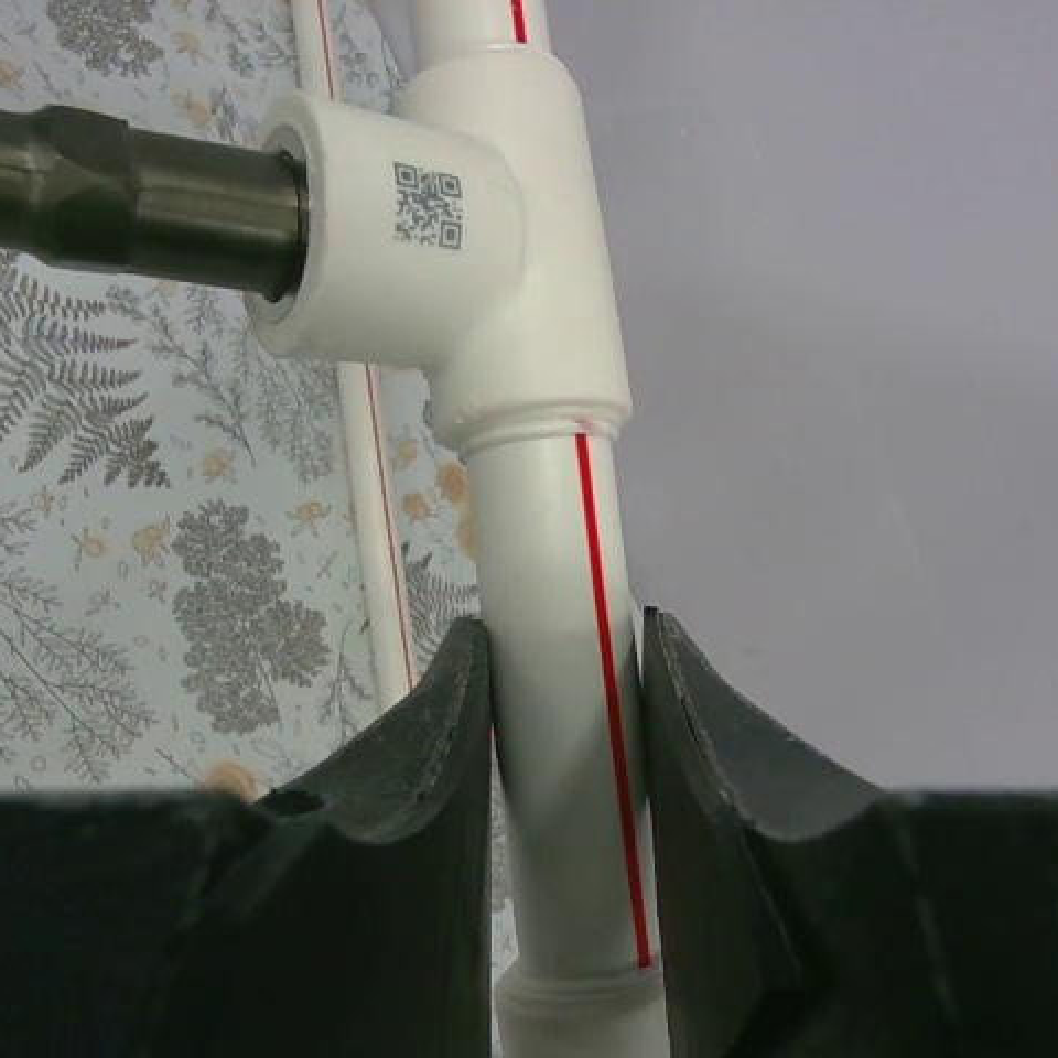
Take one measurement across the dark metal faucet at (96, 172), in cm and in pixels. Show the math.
True size ≈ 1.9 cm
Edges: (83, 271), (105, 116)
Apparent size = √((105 - 83)² + (271 - 116)²) = 157 px
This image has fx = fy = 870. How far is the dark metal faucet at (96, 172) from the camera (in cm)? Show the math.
Depth = focal length · true size / apparent size = 870 · 1.9 / 157 = 10.5 cm
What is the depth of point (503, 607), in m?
0.134
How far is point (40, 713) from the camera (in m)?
0.409
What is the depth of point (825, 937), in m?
0.049
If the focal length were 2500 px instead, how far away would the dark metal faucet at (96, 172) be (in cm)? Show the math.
Depth = focal length · true size / apparent size = 2500 · 1.9 / 157 = 30.3 cm
